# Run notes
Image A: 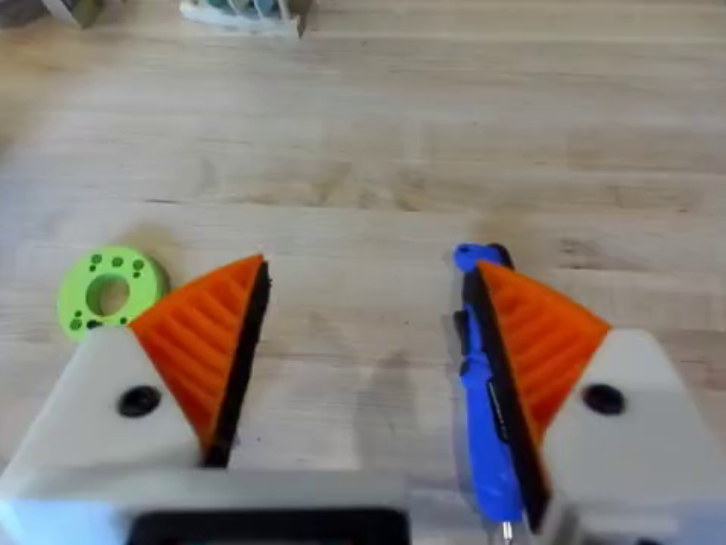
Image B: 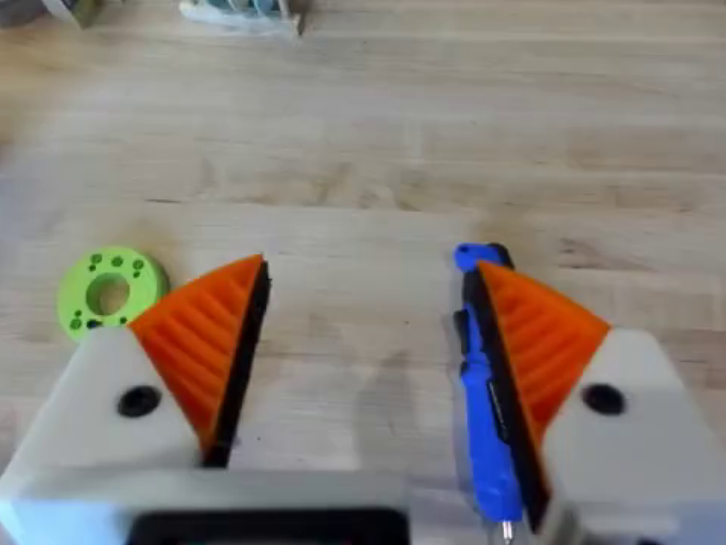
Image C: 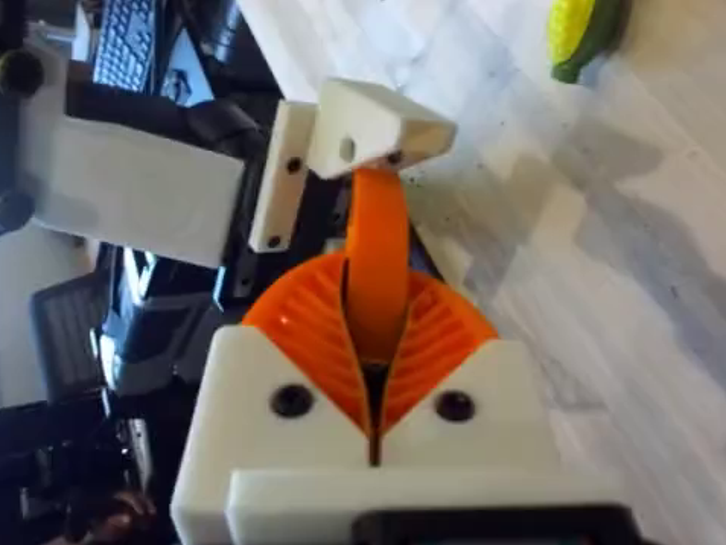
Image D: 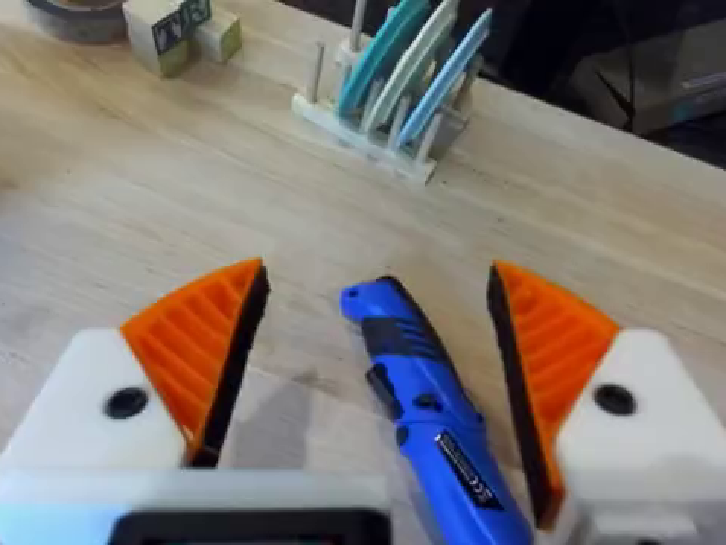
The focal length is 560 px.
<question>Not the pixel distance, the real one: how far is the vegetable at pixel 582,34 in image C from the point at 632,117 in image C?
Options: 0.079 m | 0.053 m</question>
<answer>0.053 m</answer>
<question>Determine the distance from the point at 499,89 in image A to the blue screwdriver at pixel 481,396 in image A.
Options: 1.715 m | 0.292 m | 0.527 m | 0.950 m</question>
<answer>0.292 m</answer>
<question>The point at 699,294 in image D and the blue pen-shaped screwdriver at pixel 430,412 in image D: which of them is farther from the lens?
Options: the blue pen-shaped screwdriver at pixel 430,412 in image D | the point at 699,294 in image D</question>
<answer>the point at 699,294 in image D</answer>
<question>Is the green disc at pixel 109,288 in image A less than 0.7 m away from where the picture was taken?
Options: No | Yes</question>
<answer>Yes</answer>
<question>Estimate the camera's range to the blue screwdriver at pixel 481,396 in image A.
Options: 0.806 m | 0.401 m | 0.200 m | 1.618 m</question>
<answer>0.401 m</answer>
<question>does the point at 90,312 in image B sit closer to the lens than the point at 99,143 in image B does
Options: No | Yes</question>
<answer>Yes</answer>
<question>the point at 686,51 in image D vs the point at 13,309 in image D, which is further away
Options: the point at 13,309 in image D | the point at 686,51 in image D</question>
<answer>the point at 686,51 in image D</answer>
